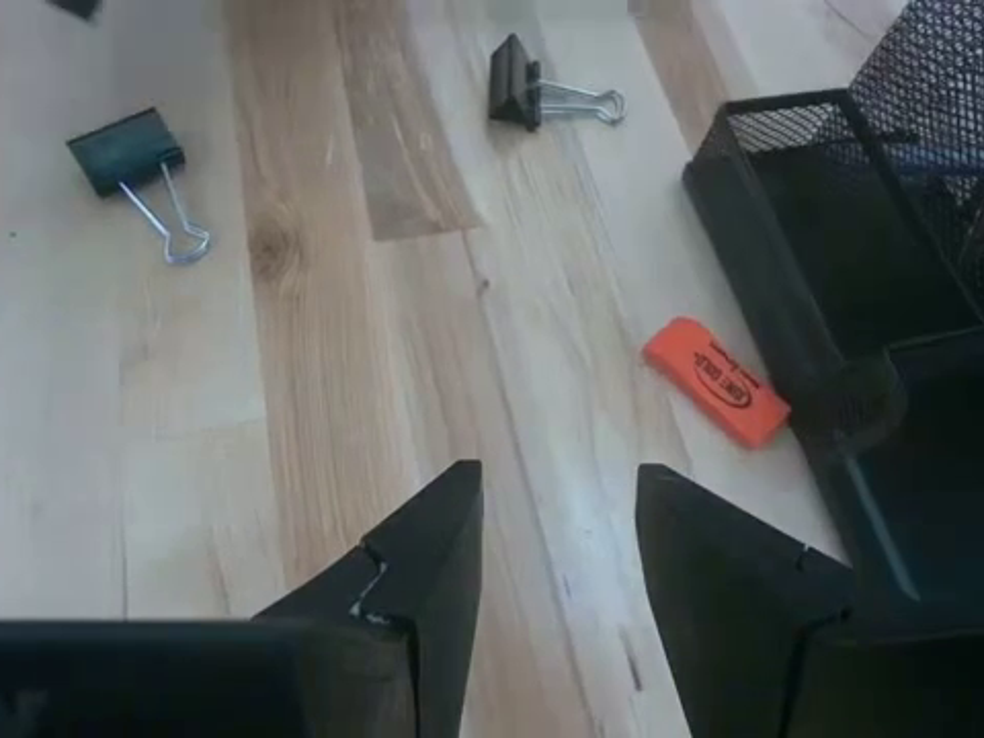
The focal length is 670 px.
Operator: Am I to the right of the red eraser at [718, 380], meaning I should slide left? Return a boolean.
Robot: false
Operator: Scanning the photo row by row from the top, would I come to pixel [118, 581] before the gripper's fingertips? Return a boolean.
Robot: false
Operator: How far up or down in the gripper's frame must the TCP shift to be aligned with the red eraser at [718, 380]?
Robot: down: 0.026 metres
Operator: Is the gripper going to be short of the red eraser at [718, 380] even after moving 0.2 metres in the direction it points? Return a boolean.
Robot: false
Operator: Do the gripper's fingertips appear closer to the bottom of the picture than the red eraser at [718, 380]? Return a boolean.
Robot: true
